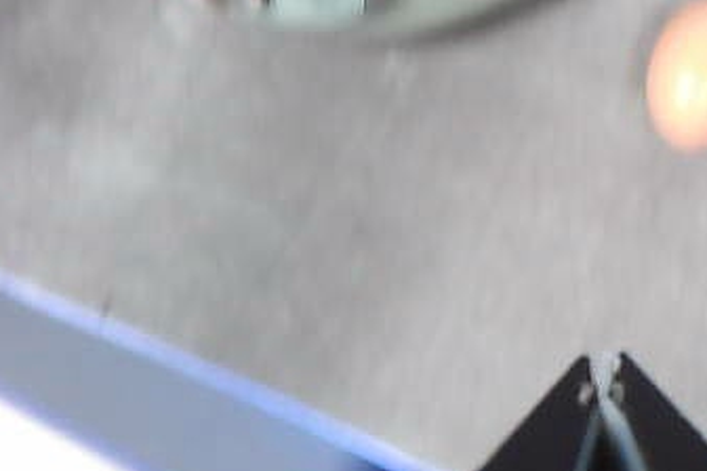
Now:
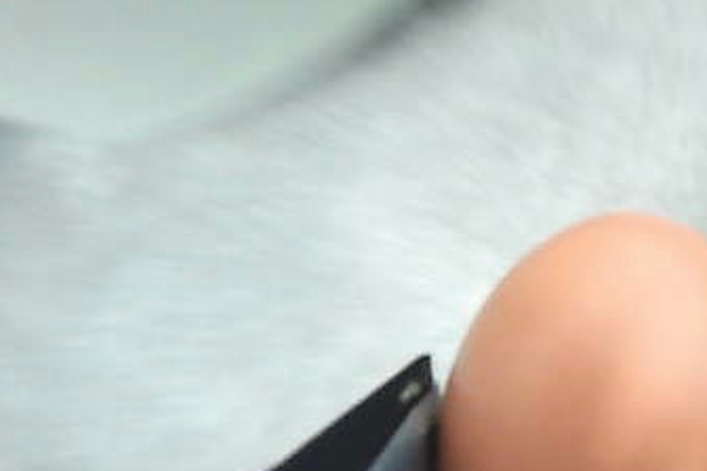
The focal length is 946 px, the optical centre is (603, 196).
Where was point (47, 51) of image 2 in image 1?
out of view
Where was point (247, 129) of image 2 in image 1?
[485, 40]
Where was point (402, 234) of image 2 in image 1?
[568, 82]
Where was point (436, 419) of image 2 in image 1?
on the gripper
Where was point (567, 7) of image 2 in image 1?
out of view
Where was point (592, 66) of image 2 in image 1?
out of view
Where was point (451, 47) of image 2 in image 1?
out of view
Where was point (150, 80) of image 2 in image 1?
out of view
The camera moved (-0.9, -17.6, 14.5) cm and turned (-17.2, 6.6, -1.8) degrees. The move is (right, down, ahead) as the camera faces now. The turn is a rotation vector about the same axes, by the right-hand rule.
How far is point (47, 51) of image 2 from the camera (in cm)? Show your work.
Same point in image 1: out of view, so can't triangulate
Depth by eye ≈ 14.2 cm
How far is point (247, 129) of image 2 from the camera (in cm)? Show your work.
Same point in image 1: (485, 40)
Lens distortion: small
Without the rotation = (485, 40) rotated by (17.2, -6.6, 1.8) degrees = (363, -291)
Shift in y = -291 - 129 = -420 px
Pixels from centre = -291 - 196 = -487 px
Depth = (focal length × move down - pixels from centre × move ahead) / shift = (946 × (-17.6) - (-487) × 14.5) / (-420) = (-16649.6 - (-7061.5)) / (-420) = -9588.1 / (-420) = 22.8 cm
